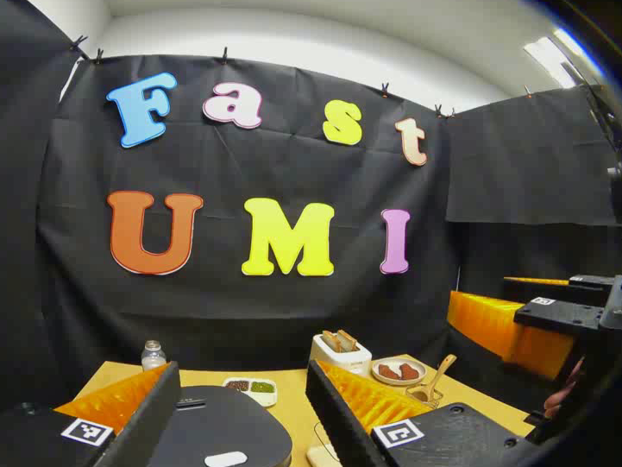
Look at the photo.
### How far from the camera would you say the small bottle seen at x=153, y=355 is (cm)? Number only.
49.6

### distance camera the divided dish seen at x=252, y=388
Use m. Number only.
0.643

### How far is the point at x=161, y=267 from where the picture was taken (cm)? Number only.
79.1

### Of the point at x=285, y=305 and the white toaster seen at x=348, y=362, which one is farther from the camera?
point at x=285, y=305

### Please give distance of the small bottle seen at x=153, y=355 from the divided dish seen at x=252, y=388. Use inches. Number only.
11.9

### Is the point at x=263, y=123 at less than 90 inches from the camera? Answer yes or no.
yes

